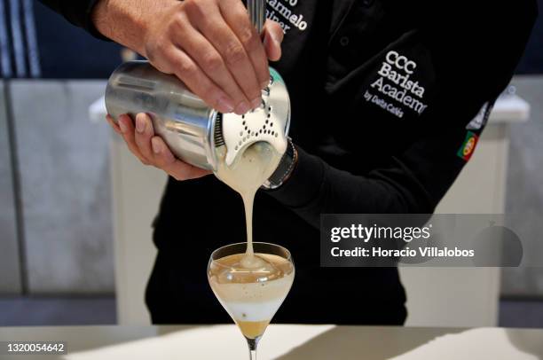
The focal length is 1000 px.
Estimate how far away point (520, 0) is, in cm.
114.2
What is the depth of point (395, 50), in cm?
116.8
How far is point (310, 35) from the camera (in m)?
1.168
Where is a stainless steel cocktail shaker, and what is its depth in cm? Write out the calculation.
Position in the image: (194, 114)
Opposite edges: (106, 93), (285, 134)
Span in pixels = √((285 − 106)² + (134 − 93)²) = 184 px
Real span ≈ 17.5 cm
Distance = focal length × real span ÷ span in pixels = 1000 × 17.5 ÷ 184 = 95.1 cm
